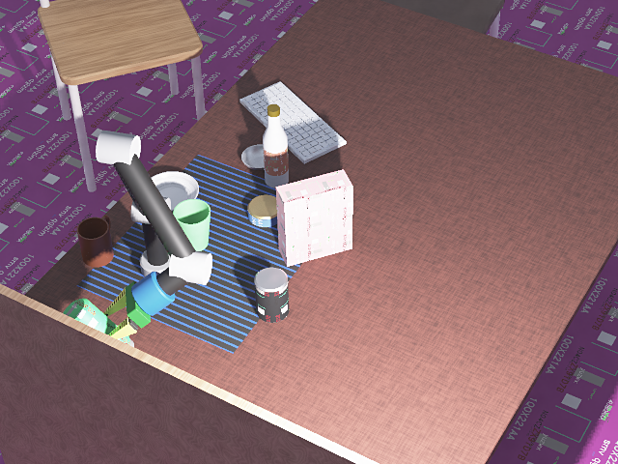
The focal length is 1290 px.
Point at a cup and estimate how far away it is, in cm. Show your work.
Position in the image: (194, 221)
Opposite edges: (185, 200), (208, 237)
Span in the image = √((208 - 185)² + (237 - 200)²) = 44 px
Real span ≈ 10.3 cm
Distance from the camera = focal length · real span / span in the image = 1290 · 10.3 / 44 = 302.0 cm
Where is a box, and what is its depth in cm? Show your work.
Position in the image: (315, 217)
Opposite edges: (278, 227), (352, 208)
Span in the image = √((352 - 278)² + (227 - 208)²) = 76 px
Real span ≈ 17.4 cm
Distance from the camera = focal length · real span / span in the image = 1290 · 17.4 / 76 = 295.3 cm
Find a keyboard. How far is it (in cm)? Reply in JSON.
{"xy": [295, 122], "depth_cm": 334.1}
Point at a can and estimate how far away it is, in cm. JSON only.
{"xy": [263, 211], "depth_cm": 307.9}
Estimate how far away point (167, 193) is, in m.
3.173
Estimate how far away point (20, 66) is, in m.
4.591
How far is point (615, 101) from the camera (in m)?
3.401
